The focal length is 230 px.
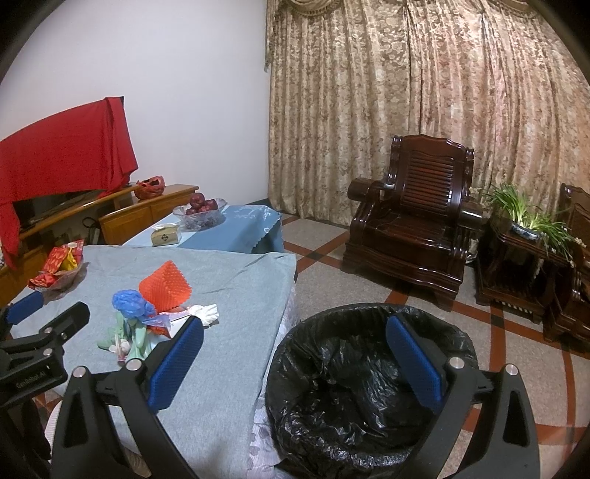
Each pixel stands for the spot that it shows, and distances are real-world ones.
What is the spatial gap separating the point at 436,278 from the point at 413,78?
1.640 meters

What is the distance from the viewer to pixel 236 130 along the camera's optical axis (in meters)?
2.181

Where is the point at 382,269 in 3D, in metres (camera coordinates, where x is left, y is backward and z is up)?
(-0.543, -1.334, -0.112)

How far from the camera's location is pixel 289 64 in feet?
6.472

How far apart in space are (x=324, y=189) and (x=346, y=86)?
45.49 inches

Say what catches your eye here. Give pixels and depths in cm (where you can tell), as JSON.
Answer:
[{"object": "lined bin", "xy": [368, 376], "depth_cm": 39.7}, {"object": "carved dark wooden armchair", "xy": [409, 228], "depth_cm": 132.2}, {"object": "potted plant", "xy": [523, 217]}]

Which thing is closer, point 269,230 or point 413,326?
point 413,326

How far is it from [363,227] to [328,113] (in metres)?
1.441

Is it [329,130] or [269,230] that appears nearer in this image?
[269,230]

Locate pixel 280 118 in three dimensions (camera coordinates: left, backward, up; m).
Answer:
(0.174, -2.374, 1.589)

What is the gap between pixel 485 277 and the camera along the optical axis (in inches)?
41.61

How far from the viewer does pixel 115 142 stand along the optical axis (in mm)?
1011

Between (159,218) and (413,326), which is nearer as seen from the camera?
(413,326)

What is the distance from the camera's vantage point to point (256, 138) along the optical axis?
243.3 centimetres

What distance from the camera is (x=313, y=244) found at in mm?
1967

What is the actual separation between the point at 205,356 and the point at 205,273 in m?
0.299

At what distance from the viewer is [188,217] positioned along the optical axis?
34.87 inches

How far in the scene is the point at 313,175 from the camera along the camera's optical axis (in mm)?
2390
